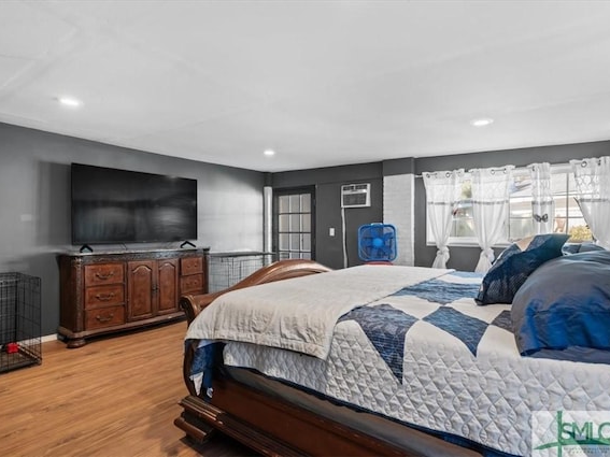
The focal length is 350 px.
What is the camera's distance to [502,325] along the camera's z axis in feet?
4.72

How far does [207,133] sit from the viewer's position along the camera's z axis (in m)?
3.86

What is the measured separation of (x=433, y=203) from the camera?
504 centimetres

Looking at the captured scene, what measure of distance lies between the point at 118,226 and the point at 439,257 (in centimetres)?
424

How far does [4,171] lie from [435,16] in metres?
4.04

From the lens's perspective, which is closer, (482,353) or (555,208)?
(482,353)

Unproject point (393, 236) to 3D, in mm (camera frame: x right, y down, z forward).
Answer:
(1217, 105, 4889)

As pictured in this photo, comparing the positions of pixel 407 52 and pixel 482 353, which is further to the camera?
pixel 407 52

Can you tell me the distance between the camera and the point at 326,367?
1.53 metres

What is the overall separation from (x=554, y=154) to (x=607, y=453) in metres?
4.24

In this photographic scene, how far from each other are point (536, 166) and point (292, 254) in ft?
12.9

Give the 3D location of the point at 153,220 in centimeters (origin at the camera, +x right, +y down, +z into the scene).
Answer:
(-200, -10, 459)

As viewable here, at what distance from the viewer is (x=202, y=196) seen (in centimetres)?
545

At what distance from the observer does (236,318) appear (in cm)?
182

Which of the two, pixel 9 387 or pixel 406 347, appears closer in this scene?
pixel 406 347

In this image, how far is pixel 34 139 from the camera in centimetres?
366

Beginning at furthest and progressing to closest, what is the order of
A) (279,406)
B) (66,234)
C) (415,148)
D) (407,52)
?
(415,148) → (66,234) → (407,52) → (279,406)

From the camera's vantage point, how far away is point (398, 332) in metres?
1.41

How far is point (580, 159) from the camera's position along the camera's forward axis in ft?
13.8

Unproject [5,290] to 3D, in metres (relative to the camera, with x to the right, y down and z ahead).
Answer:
(-2.97, 0.62, 3.43)

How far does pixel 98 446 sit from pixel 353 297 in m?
1.62

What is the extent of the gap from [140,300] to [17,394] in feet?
5.23

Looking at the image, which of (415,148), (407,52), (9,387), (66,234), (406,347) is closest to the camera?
(406,347)
